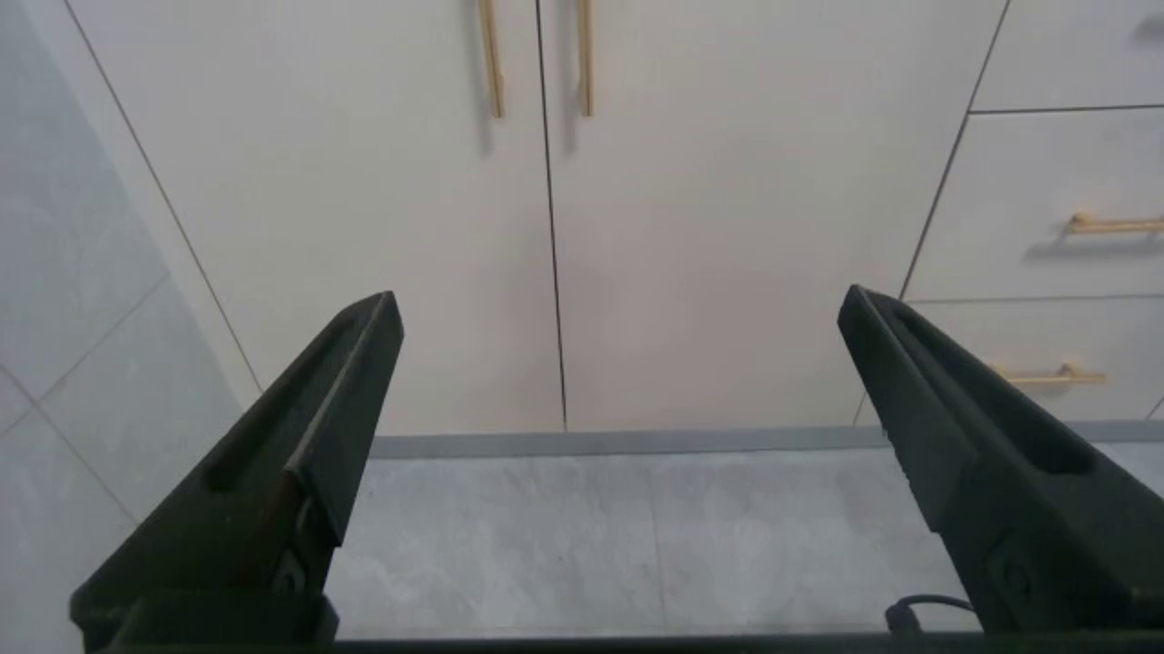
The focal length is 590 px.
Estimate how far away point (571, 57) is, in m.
0.525
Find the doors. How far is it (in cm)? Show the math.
Position in the image: (726, 182)
Opposite edges: (555, 214), (924, 214)
Apparent span = 924 − 555 = 369 px
Real span ≈ 40.3 cm
Depth = focal length × real span ÷ apparent span = 590 × 40.3 ÷ 369 = 64.4 cm
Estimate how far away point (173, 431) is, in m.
0.652
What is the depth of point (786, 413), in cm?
84.2
